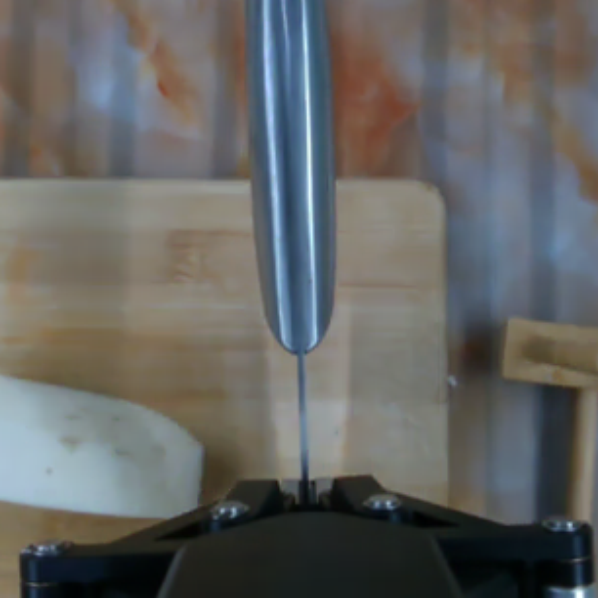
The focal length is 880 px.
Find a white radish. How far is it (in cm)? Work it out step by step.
Position in the image: (53, 448)
Opposite edges: (60, 508), (79, 392)
Size in the image = sqrt((79 - 60)**2 + (508 - 392)**2) = 118 px
True size ~ 3.9 cm
Distance = focal length * true size / size in the image = 880 * 3.9 / 118 = 29.1 cm
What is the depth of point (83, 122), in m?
0.342
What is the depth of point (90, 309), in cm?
31.7
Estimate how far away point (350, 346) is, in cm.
31.1
